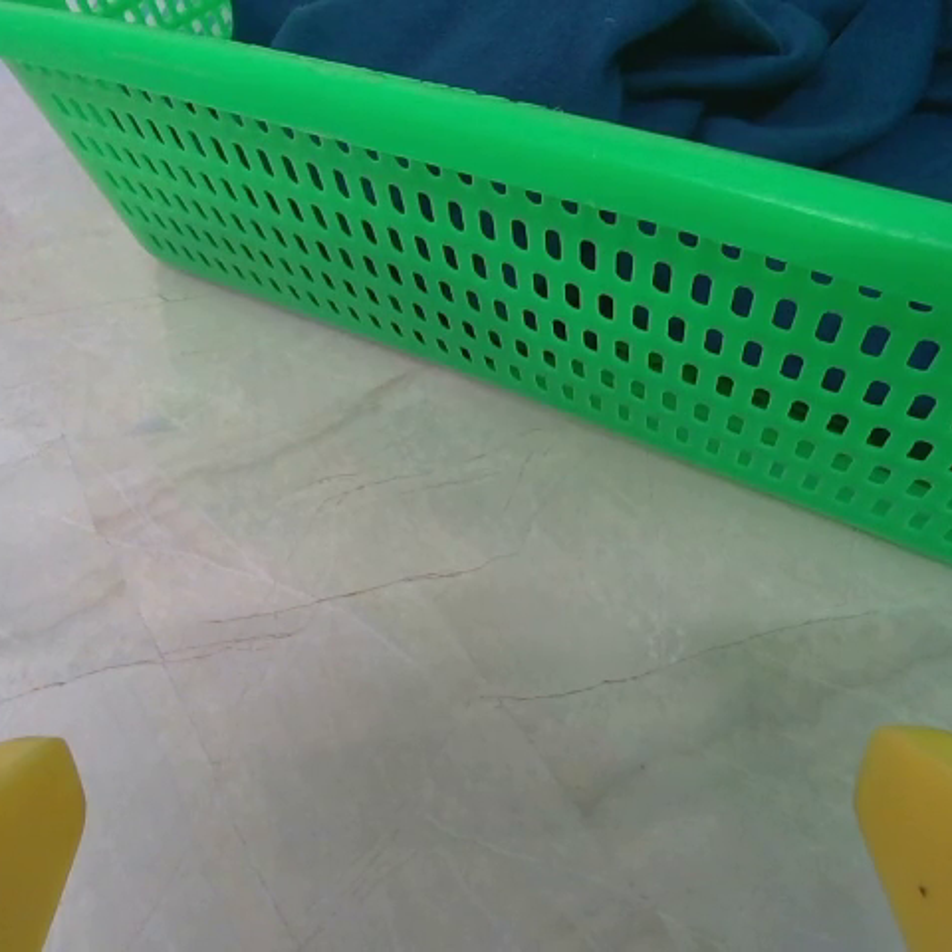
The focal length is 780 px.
- On which side of the gripper's jaws does the basket at (x=873, y=356) appear in the photo, left or right?
- Right.
- In the camera image, which side of the gripper is the cloth at (x=927, y=98) on: left or right?
- Right.
- If the basket at (x=873, y=356) is the reference, is the cloth at (x=927, y=98) farther from the camera or closer?
- Farther.
- Image question: is the cloth at (x=927, y=98) up or down from the basket at (x=873, y=356)?
- Up.
